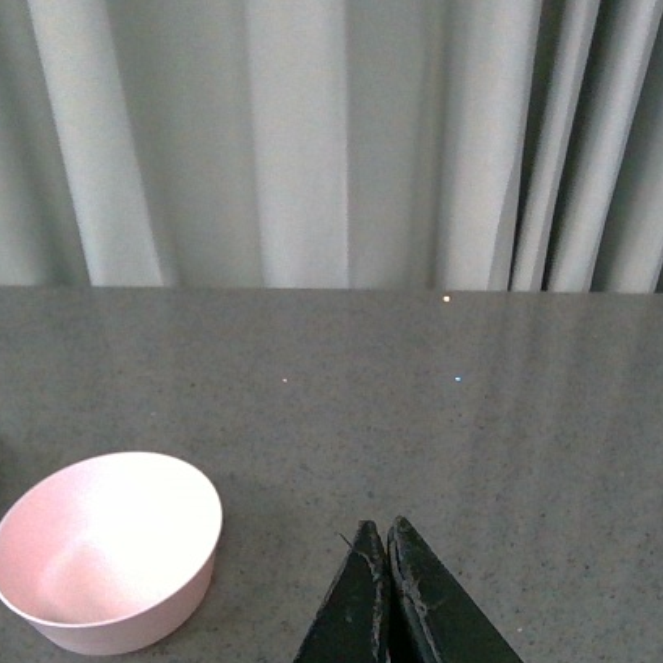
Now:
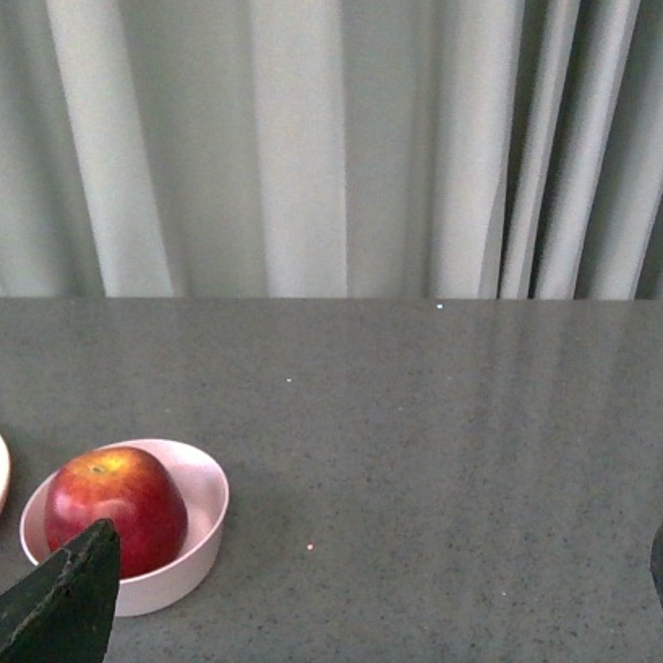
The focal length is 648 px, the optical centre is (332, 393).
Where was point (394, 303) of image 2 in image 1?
[398, 296]
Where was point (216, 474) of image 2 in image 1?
[207, 491]
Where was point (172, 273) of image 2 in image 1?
[161, 261]
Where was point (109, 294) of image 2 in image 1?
[94, 282]
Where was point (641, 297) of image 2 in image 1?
[662, 290]
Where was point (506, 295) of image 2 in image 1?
[519, 285]
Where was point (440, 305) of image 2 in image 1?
[447, 297]
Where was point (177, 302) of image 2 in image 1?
[166, 292]
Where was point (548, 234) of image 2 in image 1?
[565, 222]
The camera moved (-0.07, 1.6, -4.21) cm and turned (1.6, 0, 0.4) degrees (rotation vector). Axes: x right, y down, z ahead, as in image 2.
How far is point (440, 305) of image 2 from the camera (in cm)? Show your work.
Match in image 1: (447, 297)
Lens distortion: small
With the camera's turn undone = (447, 297) rotated by (-1.6, 0, -0.4) degrees = (446, 315)
Shift in y = 315 − 305 = 10 px
Pixels from centre = 315 − 393 = -78 px
Depth = (focal length × move down − pixels from centre × move ahead) / shift = (648 × 1.6 − (-78) × (-4.21)) / 10 = (1036.8 − 328.38) / 10 = 708.42 / 10 = 70.8 cm
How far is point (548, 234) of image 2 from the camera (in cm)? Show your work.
Match in image 1: (565, 222)
Lens distortion: small
With the camera's turn undone = (565, 222) rotated by (-1.6, 0, -0.4) degrees = (562, 240)
Shift in x = 562 − 548 = 14 px
Pixels from centre = 562 − 332 = 230 px
Depth = (focal length × move right − pixels from centre × move ahead) / shift = (648 × (-0.07) − 230 × (-4.21)) / 14 = (-45.36 − (-968.3)) / 14 = 922.94 / 14 = 65.9 cm
